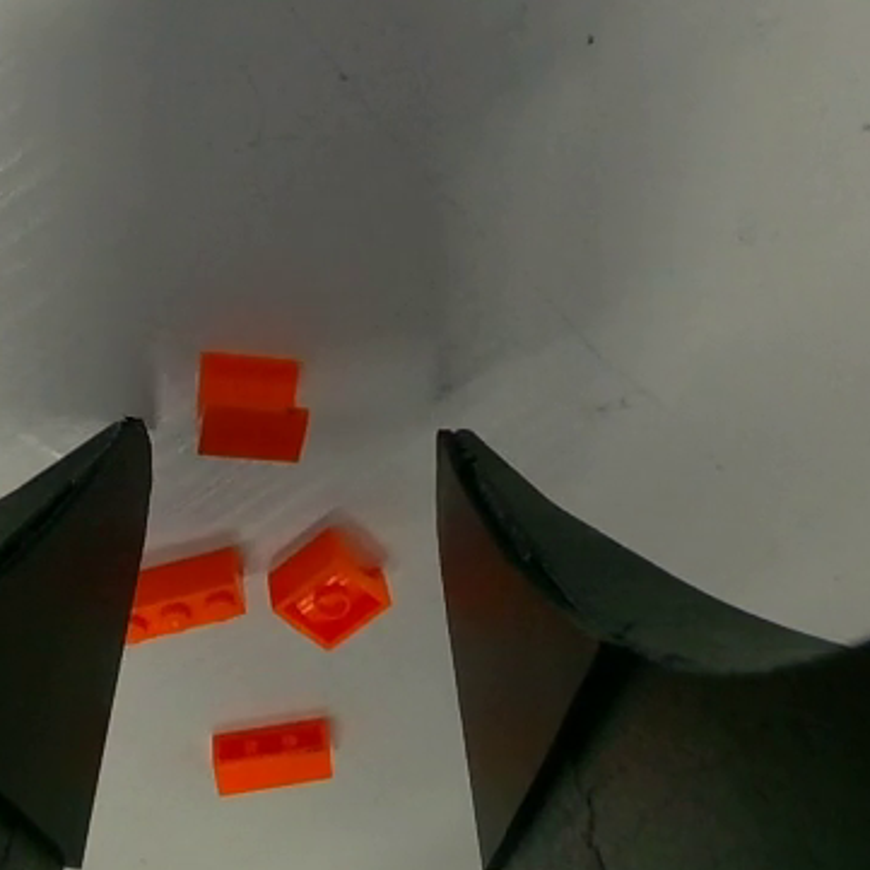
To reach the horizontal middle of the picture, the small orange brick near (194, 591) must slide right.
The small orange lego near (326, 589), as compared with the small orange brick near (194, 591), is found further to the right in the image.
